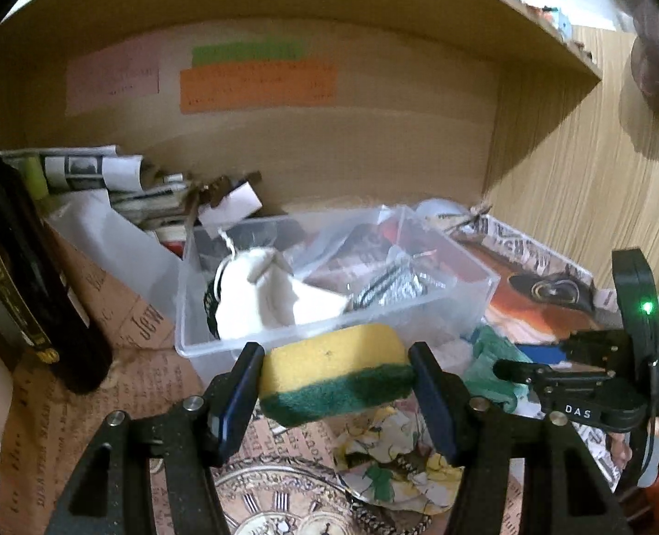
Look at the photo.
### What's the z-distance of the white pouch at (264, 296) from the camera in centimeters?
17.6 cm.

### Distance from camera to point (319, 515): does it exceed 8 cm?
Yes.

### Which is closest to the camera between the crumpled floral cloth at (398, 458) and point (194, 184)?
The crumpled floral cloth at (398, 458).

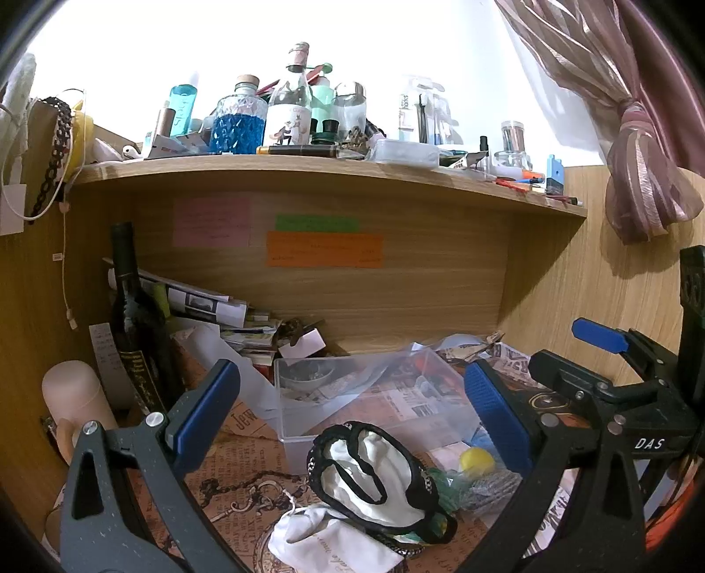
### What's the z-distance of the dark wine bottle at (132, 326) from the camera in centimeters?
21.0 cm.

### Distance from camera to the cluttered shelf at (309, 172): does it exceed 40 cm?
No.

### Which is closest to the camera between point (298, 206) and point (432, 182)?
Point (432, 182).

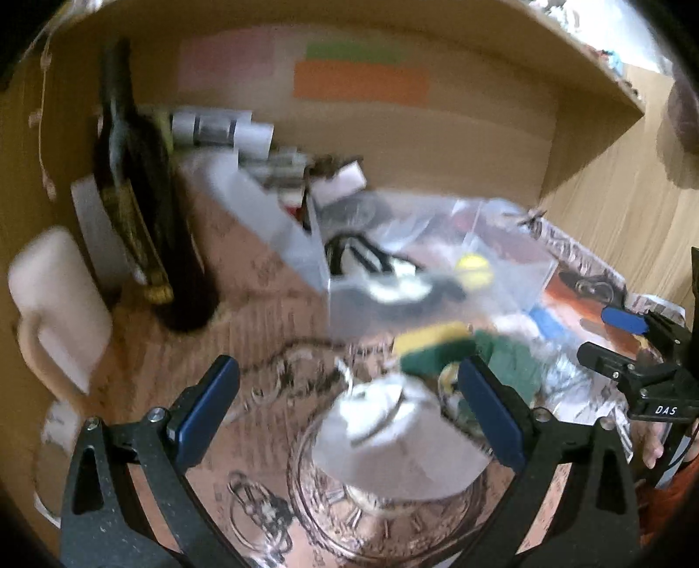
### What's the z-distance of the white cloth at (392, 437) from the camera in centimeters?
11.7 cm.

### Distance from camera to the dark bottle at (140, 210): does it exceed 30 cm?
No.

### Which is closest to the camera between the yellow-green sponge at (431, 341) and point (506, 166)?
The yellow-green sponge at (431, 341).

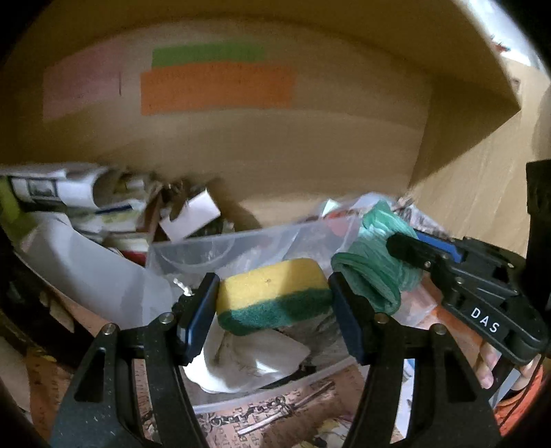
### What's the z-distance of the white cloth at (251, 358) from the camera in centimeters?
13.4 cm.

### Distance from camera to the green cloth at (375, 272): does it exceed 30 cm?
No.

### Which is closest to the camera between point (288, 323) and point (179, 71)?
Point (288, 323).

